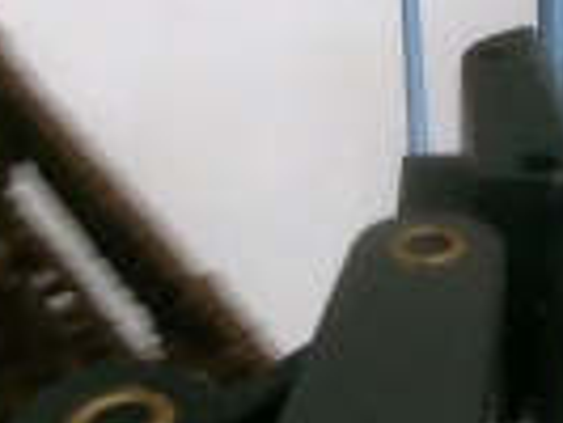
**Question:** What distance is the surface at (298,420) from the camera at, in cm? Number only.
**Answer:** 6.2

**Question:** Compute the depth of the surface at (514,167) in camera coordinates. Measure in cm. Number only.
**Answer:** 8.8

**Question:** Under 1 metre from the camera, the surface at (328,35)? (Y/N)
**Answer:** Y

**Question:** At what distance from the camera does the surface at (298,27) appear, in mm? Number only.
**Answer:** 489

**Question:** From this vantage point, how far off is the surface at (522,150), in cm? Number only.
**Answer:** 9.1

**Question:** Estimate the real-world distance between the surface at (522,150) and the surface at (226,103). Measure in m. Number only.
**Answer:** 0.357

